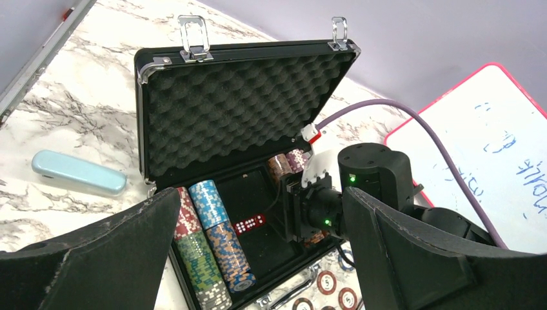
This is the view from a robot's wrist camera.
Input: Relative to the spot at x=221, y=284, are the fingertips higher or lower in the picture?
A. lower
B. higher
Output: B
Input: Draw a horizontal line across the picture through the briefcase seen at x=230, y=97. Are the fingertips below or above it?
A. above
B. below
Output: B
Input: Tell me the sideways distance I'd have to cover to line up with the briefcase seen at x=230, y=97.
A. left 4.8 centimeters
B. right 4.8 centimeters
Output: A
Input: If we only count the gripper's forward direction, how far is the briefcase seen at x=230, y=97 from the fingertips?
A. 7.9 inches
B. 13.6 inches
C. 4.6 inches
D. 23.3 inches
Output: A
